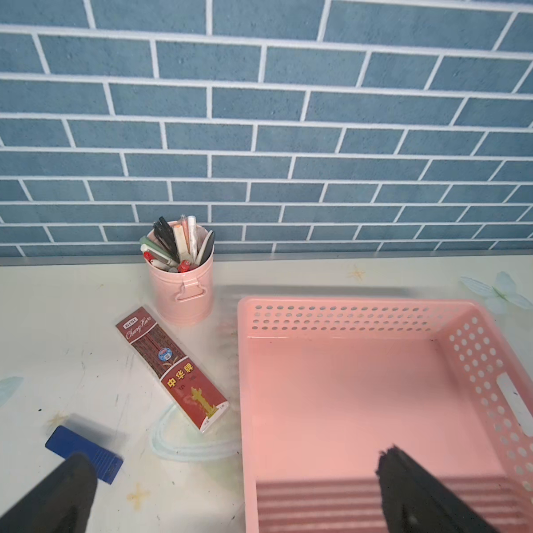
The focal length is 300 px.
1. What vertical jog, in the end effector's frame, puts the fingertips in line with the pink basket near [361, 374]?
8.3 inches down
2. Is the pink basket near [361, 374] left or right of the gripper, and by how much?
7.1 inches to the right
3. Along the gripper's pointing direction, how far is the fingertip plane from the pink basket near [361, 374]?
10.4 inches
